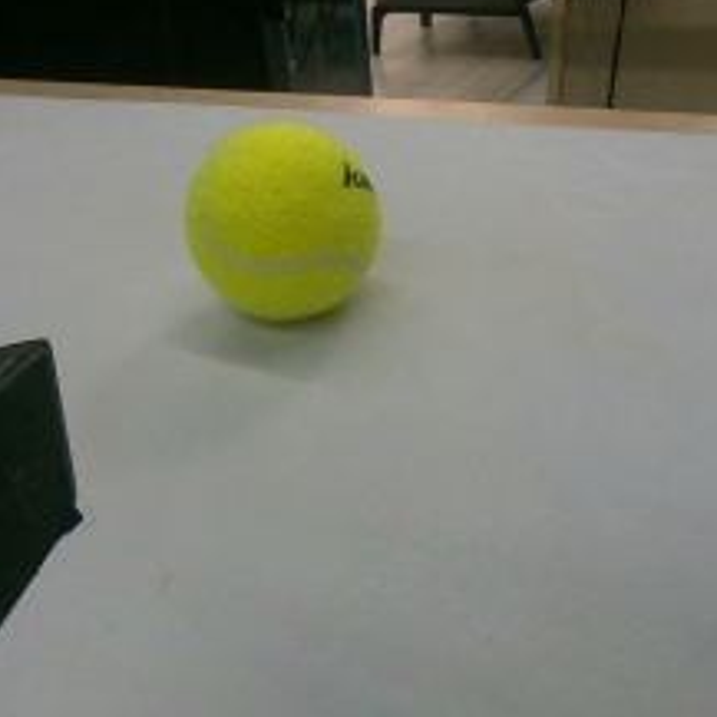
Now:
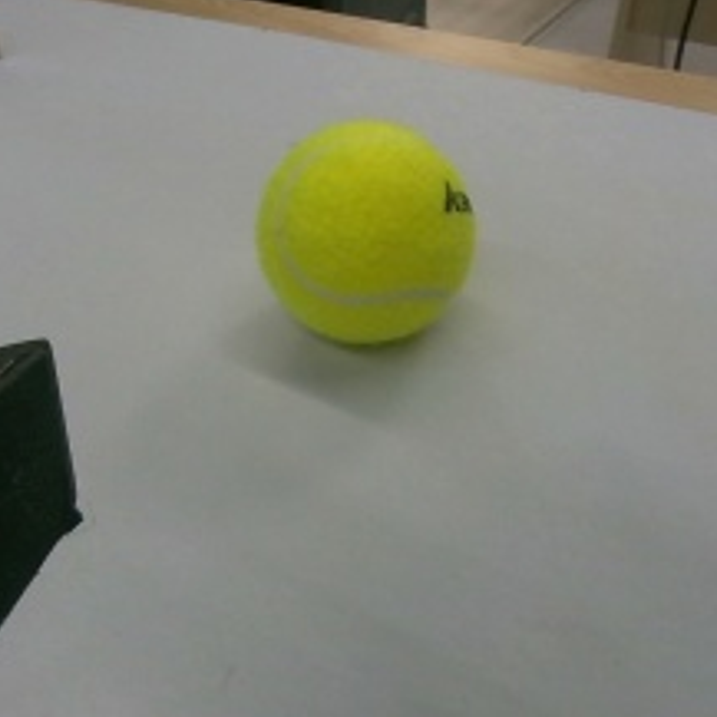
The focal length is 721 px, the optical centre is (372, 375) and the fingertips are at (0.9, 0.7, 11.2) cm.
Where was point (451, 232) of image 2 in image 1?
[352, 203]
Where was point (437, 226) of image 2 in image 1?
[339, 197]
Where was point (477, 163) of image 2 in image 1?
[396, 182]
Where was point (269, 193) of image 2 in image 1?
[192, 188]
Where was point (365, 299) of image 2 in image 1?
[281, 266]
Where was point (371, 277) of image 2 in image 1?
[283, 244]
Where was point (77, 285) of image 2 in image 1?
[32, 307]
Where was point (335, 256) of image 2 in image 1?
[250, 227]
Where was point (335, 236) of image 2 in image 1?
[248, 210]
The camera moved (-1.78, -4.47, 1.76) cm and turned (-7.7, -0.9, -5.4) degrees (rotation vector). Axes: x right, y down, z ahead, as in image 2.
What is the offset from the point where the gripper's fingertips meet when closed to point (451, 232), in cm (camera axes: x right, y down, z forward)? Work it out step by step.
Same point in image 1: (352, 203)
Lens distortion: small
Without the rotation = (352, 203) rotated by (7.7, 0.9, 5.4) degrees = (384, 96)
Parallax in y = 96 - 232 = -136 px
Pixels from centre = 96 - 375 = -279 px
Depth = (focal length · move down - pixels from centre · move ahead) / parallax = (721 · (-4.47) - (-279) · 1.76) / (-136) = (-3222.87 - (-491.04)) / (-136) = -2731.83 / (-136) = 20.1 cm
Right of the camera = (x - centre x) · depth / focal length = (451 - 372) · 20.1 / 721 = 2.2 cm
Down from the camera = (y - centre y) · depth / focal length = (232 - 375) · 20.1 / 721 = -4.0 cm
Offset = (right, down, depth) - fingertips = (2.2, -4.0, 20.1) - (0.9, 0.7, 11.2) = (1.3, -4.7, 8.9) cm
Between the fingers? no
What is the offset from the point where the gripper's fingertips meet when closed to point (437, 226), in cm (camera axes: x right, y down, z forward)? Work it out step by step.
Same point in image 1: (339, 197)
Lens distortion: small
Without the rotation = (339, 197) rotated by (7.7, 0.9, 5.4) degrees = (371, 88)
Parallax in y = 88 - 226 = -138 px
Pixels from centre = 88 - 375 = -287 px
Depth = (focal length · move down - pixels from centre · move ahead) / parallax = (721 · (-4.47) - (-287) · 1.76) / (-138) = (-3222.87 - (-505.12)) / (-138) = -2717.75 / (-138) = 19.7 cm
Right of the camera = (x - centre x) · depth / focal length = (437 - 372) · 19.7 / 721 = 1.8 cm
Down from the camera = (y - centre y) · depth / focal length = (226 - 375) · 19.7 / 721 = -4.1 cm
Offset = (right, down, depth) - fingertips = (1.8, -4.1, 19.7) - (0.9, 0.7, 11.2) = (0.9, -4.8, 8.5) cm
Between the fingers? no
